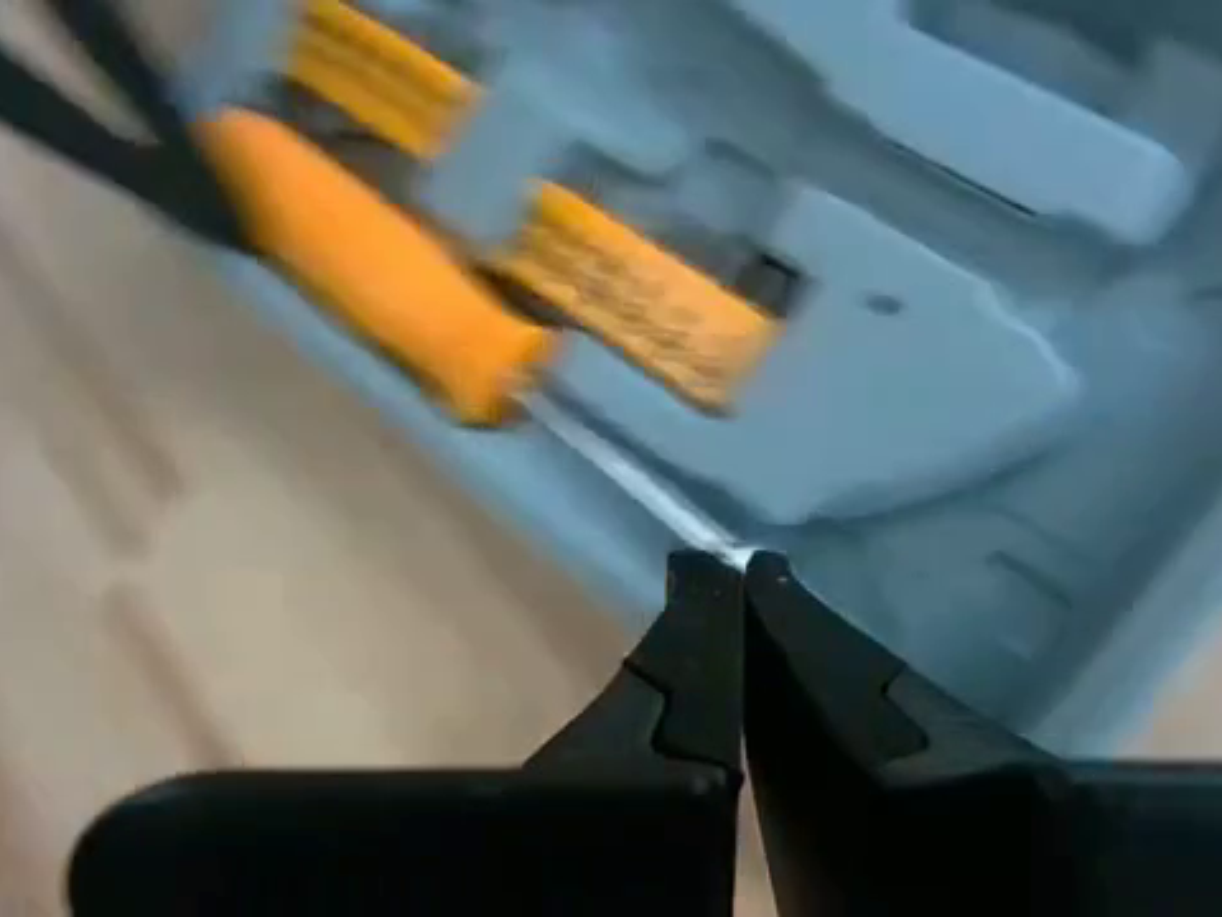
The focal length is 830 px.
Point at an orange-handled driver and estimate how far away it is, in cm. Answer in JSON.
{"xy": [362, 255], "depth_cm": 14.2}
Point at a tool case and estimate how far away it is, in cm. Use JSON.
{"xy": [1098, 215], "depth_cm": 10.9}
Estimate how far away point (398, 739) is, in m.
0.166
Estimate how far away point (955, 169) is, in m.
0.117
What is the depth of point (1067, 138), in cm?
11.0
